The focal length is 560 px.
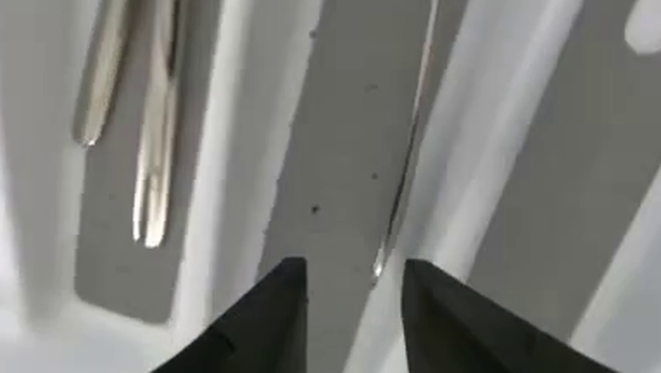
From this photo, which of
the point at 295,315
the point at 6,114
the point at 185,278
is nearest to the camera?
the point at 295,315

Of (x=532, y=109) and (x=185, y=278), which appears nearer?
(x=532, y=109)

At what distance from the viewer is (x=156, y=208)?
171mm

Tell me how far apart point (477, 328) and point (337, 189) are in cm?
9.0

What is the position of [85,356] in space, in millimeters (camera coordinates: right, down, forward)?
(-77, 54, 173)

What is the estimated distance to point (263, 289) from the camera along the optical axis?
0.290ft

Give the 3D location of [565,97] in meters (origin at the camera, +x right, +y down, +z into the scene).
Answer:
(0.060, -0.023, 0.146)

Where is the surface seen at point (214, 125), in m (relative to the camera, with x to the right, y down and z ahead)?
(-0.033, -0.018, 0.160)

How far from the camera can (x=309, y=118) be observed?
0.512ft

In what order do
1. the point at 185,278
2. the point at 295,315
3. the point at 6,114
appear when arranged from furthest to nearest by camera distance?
the point at 185,278
the point at 6,114
the point at 295,315

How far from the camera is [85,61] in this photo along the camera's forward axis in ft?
0.51

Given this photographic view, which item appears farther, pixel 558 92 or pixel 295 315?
pixel 558 92

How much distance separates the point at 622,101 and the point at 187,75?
0.12 metres

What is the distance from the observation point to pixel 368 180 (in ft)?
0.53

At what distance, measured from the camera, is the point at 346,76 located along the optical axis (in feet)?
0.50

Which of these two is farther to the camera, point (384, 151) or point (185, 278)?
point (185, 278)

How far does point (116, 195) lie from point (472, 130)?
0.353 feet

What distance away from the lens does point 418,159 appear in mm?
156

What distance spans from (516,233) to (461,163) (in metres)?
0.03

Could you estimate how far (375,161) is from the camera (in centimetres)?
15.8

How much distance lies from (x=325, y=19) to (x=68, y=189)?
0.311 ft

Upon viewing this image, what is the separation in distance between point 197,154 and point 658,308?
0.14m

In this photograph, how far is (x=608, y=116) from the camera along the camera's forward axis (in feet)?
0.48
